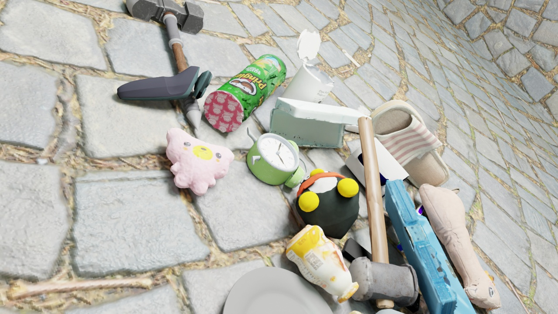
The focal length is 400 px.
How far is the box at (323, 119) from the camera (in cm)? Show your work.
Edge pixels: (271, 112), (357, 125)
True size parallel to the image plane ≈ 16.4 cm
Size in the image = √((357 − 271)² + (125 − 112)²) = 87 px
Distance = focal length × true size ÷ size in the image = 400 × 16.4 ÷ 87 = 75.4 cm
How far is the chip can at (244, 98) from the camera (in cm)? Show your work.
Edge pixels: (209, 123), (278, 57)
True size parallel to the image plane ≈ 17.3 cm
Size in the image = √((278 − 209)² + (123 − 57)²) = 95 px
Distance = focal length × true size ÷ size in the image = 400 × 17.3 ÷ 95 = 72.8 cm
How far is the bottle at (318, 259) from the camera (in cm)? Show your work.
Edge pixels: (295, 234), (350, 298)
True size parallel to the image plane ≈ 11.6 cm
Size in the image = √((350 − 295)² + (298 − 234)²) = 84 px
Distance = focal length × true size ÷ size in the image = 400 × 11.6 ÷ 84 = 55.2 cm
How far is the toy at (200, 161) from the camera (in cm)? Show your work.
Edge pixels: (166, 132), (233, 160)
True size parallel to the image plane ≈ 10.0 cm
Size in the image = √((233 − 166)² + (160 − 132)²) = 73 px
Distance = focal length × true size ÷ size in the image = 400 × 10.0 ÷ 73 = 54.8 cm
